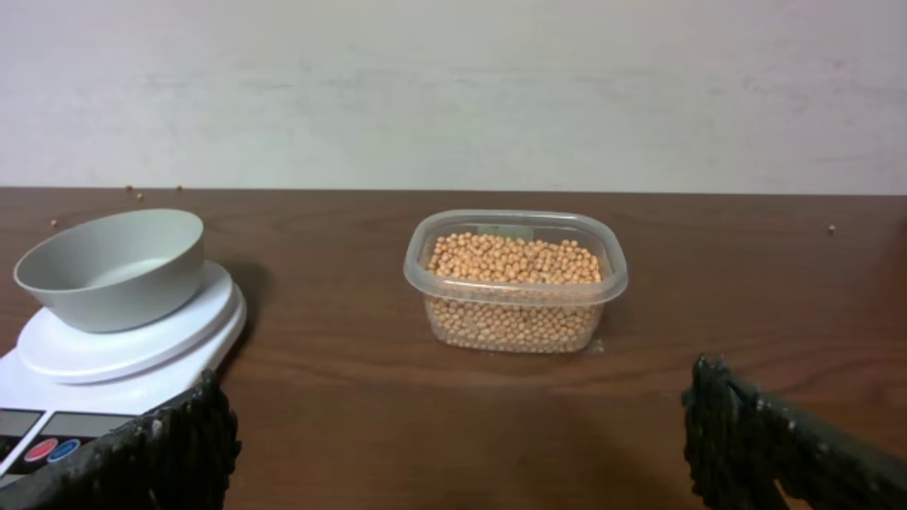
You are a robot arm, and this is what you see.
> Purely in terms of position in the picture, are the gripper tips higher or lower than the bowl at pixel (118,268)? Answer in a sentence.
In the picture, the gripper tips appear lower than the bowl at pixel (118,268).
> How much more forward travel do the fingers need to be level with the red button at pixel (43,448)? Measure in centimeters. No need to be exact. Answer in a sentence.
The gripper's remaining advance to be level with the red button at pixel (43,448) is 12 cm.
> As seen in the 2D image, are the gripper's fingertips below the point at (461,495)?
No.
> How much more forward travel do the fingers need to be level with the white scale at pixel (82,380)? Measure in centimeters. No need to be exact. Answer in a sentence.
The gripper's remaining advance to be level with the white scale at pixel (82,380) is 16 cm.
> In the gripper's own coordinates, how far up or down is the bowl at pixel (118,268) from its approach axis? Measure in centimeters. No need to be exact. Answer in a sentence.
The up/down move of the end effector in its own frame that lines it up with the bowl at pixel (118,268) is 10 cm down.
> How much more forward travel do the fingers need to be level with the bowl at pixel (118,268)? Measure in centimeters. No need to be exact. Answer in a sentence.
The gripper's remaining advance to be level with the bowl at pixel (118,268) is 27 cm.
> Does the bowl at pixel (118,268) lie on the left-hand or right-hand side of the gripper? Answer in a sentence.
Relative to the gripper, the bowl at pixel (118,268) is on the left.
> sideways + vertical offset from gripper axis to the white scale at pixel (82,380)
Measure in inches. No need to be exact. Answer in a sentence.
Aligning the claw with the white scale at pixel (82,380) in the gripper frame takes 9 in left and 5 in down.
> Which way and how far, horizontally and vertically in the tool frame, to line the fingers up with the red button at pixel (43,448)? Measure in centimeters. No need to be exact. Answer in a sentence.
The alignment correction needed for the red button at pixel (43,448) in the gripper's own frame is 24 cm left and 14 cm down.
